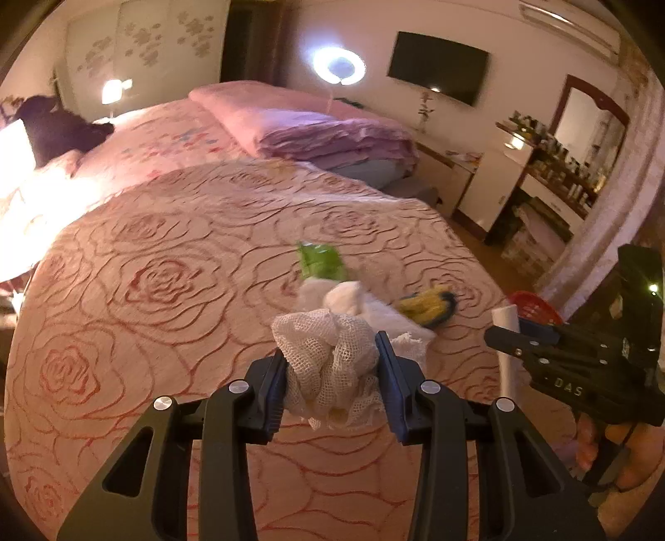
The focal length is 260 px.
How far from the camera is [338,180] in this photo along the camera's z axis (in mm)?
439

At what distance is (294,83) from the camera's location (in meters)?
2.92

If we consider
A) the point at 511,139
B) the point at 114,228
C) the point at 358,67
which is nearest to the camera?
the point at 114,228

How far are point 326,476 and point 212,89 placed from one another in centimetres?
206.5

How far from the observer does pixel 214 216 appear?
0.28 meters

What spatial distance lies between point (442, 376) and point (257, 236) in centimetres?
23.3

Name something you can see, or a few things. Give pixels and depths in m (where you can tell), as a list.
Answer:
- crumpled white mesh cloth [328,366]
- rose-patterned bedspread [146,291]: 0.190 m
- bottle [508,376]
- white dresser [495,183]: 1.326 m

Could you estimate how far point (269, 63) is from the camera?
2.60m

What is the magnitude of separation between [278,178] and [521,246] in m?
1.65

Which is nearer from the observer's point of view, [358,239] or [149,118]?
[358,239]

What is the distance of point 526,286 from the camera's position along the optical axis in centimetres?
134.3

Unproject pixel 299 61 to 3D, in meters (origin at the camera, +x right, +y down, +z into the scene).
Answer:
(-0.461, -3.053, 2.657)

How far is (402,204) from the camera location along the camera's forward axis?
0.40 m

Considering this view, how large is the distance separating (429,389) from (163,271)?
242 mm

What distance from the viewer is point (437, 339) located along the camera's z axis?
0.744 feet

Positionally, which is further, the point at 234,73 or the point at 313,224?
the point at 234,73

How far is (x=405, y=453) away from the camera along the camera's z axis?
149 millimetres

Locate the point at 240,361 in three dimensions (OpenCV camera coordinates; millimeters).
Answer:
(-67, 62, 174)
